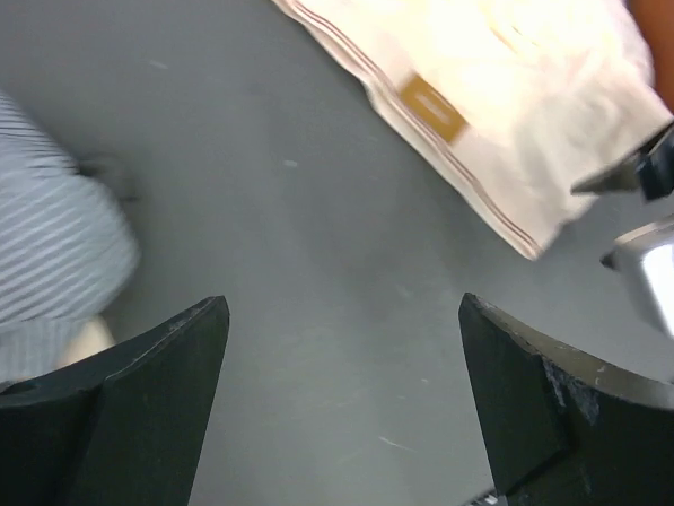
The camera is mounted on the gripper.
Operator: Estimate the true distance between the underwear at column 501, row 92 and the striped grey cloth at column 40, row 261. A rough figure will do.
Robot: 33 cm
Operator: As seen in the photo, which lies farther from the camera: the underwear at column 501, row 92 or pixel column 132, row 329?
Robot: the underwear at column 501, row 92
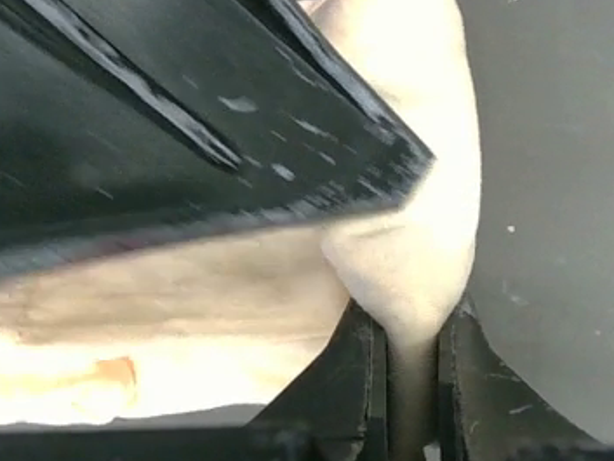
Operator: Estimate the true distance between pixel column 305, row 282 and pixel column 37, row 385. A rough figure will do.
Robot: 7 cm
Operator: As seen in the photo, which lies farther from the camera: pixel column 37, row 385 or pixel column 129, row 195?
Robot: pixel column 37, row 385
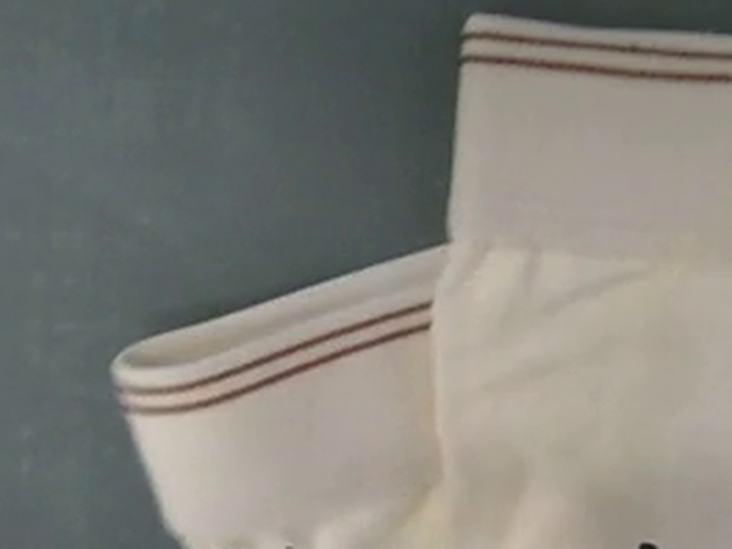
Operator: Estimate the true distance between pixel column 278, row 220 and pixel column 311, row 40. A rough figure will do.
Robot: 3 cm
